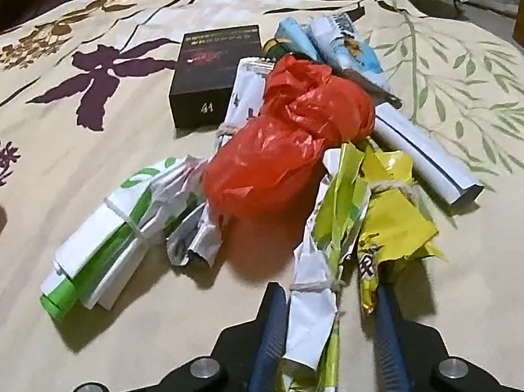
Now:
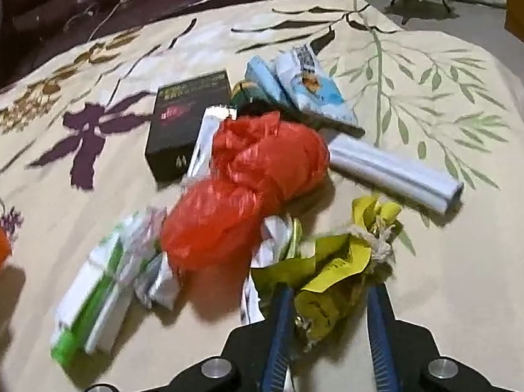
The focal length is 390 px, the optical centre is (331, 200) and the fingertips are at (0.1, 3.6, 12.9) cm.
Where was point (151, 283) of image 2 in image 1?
[189, 234]
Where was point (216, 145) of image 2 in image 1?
[273, 85]
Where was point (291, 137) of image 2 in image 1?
[345, 90]
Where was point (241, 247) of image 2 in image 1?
[302, 192]
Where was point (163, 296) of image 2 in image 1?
[204, 249]
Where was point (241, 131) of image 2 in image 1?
[300, 73]
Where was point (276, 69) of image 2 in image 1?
[311, 31]
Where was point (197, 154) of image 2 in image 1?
[234, 100]
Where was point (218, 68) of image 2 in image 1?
[248, 23]
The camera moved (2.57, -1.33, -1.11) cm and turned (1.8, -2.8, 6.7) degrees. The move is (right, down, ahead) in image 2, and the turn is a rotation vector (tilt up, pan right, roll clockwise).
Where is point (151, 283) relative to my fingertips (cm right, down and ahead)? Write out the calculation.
Same point in image 1: (189, 234)
Lens distortion: too large to triangulate
Estimated depth ~ 15.8 cm
Right of the camera ~ -8.0 cm
Down from the camera ~ 3.7 cm
From the fingertips = (right, down, depth) - fingertips = (-8.0, 3.7, 15.8) - (0.1, 3.6, 12.9) = (-8.1, 0.1, 2.9) cm
If I closed now, would that point be between the fingertips? no
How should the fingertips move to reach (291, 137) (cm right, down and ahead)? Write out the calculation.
Same point in image 1: (345, 90)
Lens distortion: small
Corrected for the turn = (345, 90) rotated by (-1.8, 2.8, -6.7) degrees = (352, 101)
Shift in x = 352 - 291 = 61 px
Pixels from centre = 352 - 331 = 21 px
Depth = (focal length * move right - pixels from centre * move ahead) / shift = (390 * 2.57 - 21 * (-1.11)) / 61 = (1002.3 - (-23.31)) / 61 = 1025.61 / 61 = 16.8 cm
Right of the camera = (x - centre x) * depth / focal length = (291 - 331) * 16.8 / 390 = -1.7 cm
Down from the camera = (y - centre y) * depth / focal length = (137 - 200) * 16.8 / 390 = -2.7 cm
From the fingertips = (right, down, depth) - fingertips = (-1.7, -2.7, 16.8) - (0.1, 3.6, 12.9) = (-1.8, -6.3, 3.9) cm
If I closed now, would that point be between the fingertips? no
